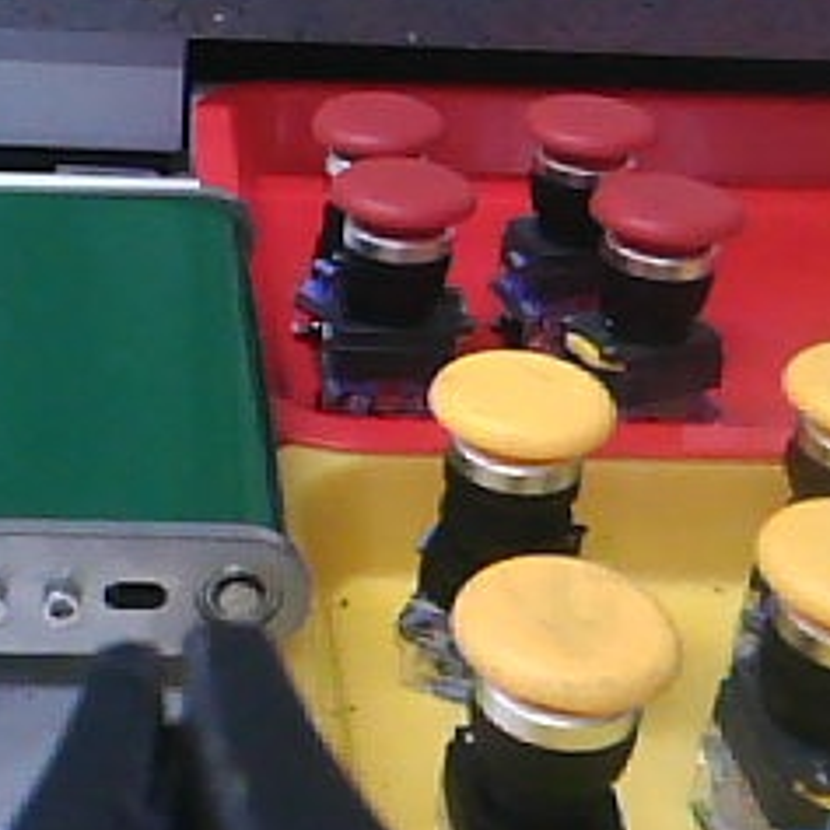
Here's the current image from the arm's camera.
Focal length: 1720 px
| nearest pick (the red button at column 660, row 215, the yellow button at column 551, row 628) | The yellow button |
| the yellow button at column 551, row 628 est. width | 3.6 centimetres |
